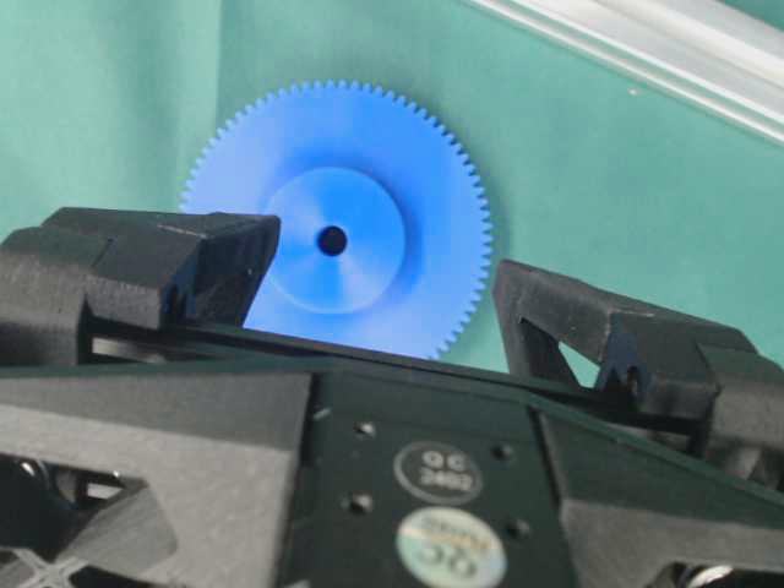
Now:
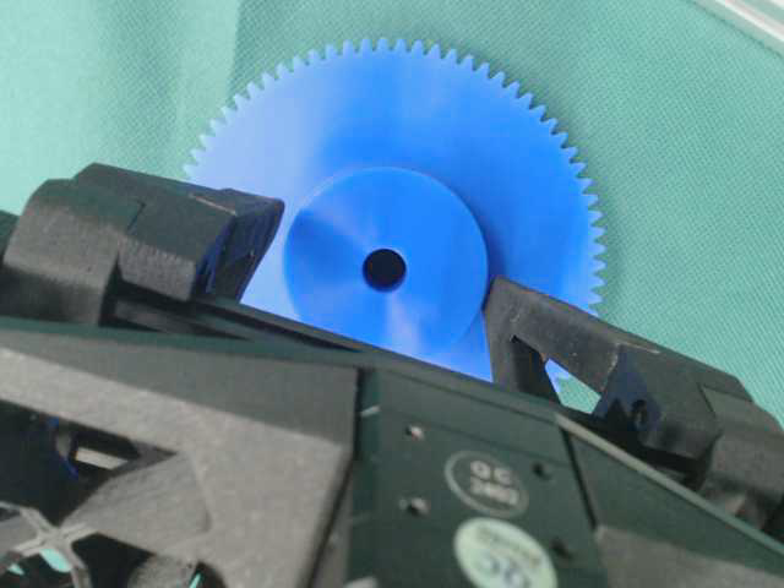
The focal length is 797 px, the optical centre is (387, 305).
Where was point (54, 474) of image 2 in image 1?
on the gripper
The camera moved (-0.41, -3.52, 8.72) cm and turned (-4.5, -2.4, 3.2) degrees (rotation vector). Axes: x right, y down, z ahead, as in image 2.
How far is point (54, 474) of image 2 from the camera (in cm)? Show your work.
Match in image 1: it moves with the camera, so can't triangulate
Depth ≈ 10.0 cm
